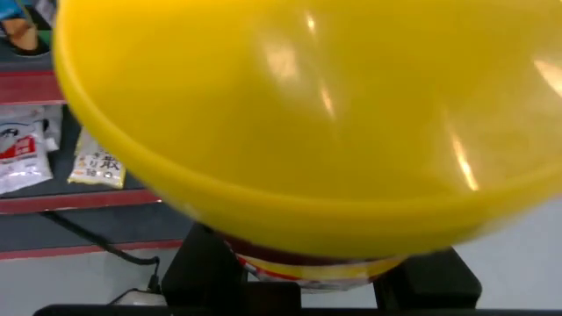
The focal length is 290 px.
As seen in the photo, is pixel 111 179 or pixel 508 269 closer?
pixel 111 179

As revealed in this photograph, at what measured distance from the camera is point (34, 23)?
30.4 cm

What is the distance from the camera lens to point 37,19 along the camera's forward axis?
0.306 meters

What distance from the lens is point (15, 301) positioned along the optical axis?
1.031 m

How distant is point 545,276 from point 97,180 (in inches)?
62.14

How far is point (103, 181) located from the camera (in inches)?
27.45

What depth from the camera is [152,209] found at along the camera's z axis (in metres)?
1.078

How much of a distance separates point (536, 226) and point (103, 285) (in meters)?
1.710

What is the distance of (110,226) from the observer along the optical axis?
3.484 ft

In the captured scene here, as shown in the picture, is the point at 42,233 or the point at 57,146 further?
the point at 42,233

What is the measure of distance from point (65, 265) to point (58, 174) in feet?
1.824

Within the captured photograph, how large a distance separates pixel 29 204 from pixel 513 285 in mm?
1601

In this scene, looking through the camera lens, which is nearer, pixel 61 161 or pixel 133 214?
pixel 61 161

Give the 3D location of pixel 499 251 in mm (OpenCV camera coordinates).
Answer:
(878, 376, 1139)

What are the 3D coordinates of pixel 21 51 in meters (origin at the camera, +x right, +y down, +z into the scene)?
(-0.281, -0.116, 0.318)

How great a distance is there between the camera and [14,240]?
1.056m

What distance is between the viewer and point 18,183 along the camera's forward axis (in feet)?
2.286
